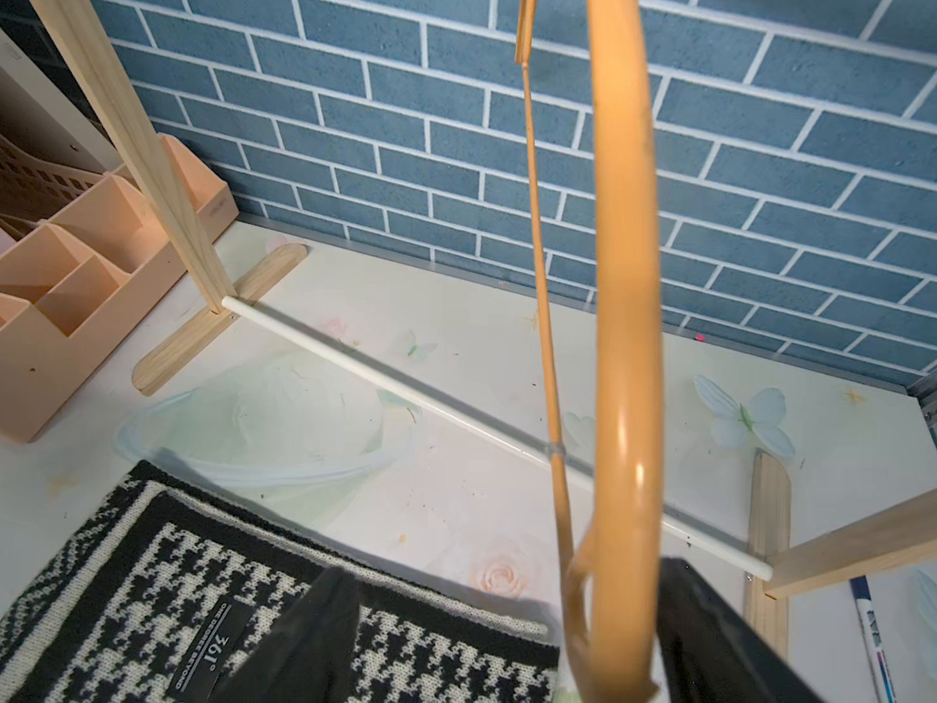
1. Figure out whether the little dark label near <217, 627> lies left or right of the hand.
Left
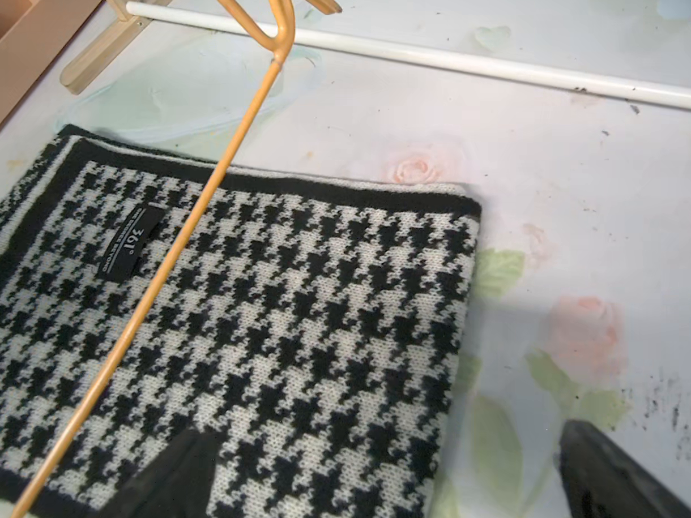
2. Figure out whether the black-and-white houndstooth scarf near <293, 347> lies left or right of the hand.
Left
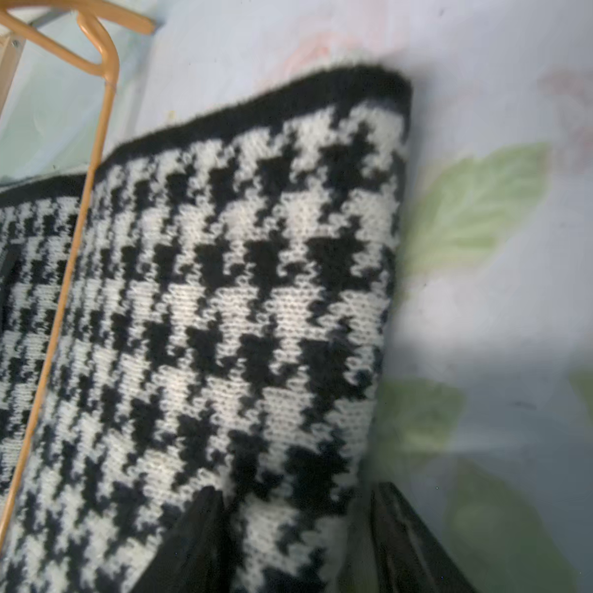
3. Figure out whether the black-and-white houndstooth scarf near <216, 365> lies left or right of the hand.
Left
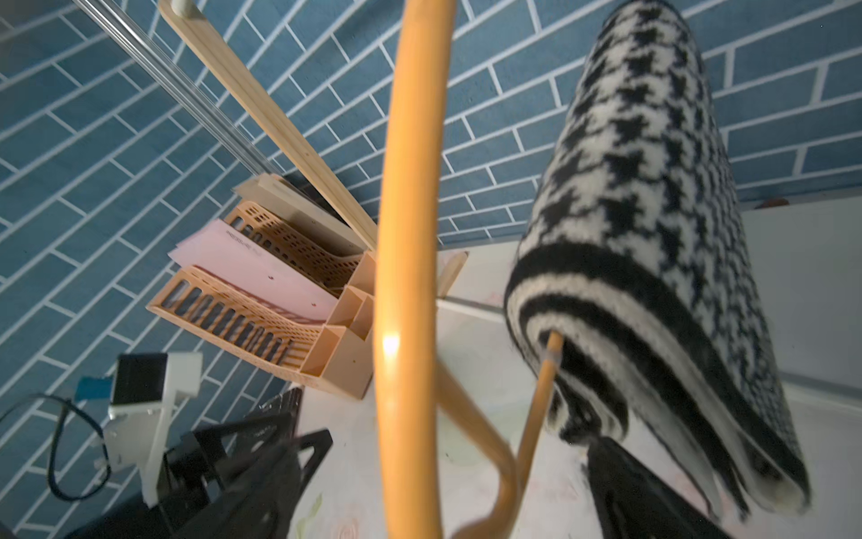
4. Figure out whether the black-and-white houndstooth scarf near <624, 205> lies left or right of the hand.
Right
